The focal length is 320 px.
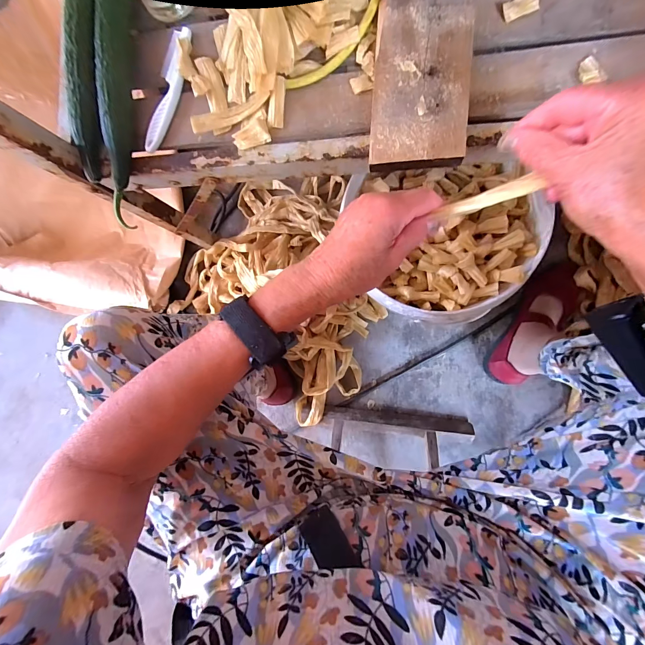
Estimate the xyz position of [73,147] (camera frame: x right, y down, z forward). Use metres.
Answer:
(-0.275, -0.194, 0.355)

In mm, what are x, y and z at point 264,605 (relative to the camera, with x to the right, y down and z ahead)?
(-36, 174, 197)

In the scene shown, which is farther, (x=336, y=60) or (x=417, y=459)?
(x=417, y=459)

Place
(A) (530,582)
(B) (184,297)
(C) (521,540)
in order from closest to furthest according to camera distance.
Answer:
(A) (530,582) < (C) (521,540) < (B) (184,297)

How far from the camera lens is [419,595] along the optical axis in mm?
189

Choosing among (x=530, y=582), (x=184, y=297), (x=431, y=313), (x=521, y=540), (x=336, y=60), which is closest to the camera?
(x=530, y=582)

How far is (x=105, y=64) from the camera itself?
13.27 inches

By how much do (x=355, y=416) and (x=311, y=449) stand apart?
35.8 cm

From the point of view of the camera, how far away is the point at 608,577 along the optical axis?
23.8cm

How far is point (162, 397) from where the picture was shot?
0.721ft

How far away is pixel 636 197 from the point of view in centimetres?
16.9

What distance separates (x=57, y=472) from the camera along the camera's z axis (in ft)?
0.653

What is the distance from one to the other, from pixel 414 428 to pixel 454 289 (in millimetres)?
319

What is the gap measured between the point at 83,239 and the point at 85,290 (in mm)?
184

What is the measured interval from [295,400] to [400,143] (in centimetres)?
52.7

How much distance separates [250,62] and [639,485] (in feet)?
1.616

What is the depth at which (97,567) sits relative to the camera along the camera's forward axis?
0.538 ft

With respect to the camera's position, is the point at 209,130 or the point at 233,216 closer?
the point at 209,130

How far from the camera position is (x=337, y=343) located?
2.197 ft

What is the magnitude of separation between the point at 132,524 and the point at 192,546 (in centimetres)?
9.5

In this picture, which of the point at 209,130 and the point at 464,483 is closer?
the point at 464,483

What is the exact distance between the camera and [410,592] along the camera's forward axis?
19.2cm

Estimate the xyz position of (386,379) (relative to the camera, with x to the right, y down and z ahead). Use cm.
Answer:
(13.2, 11.8, 66.4)
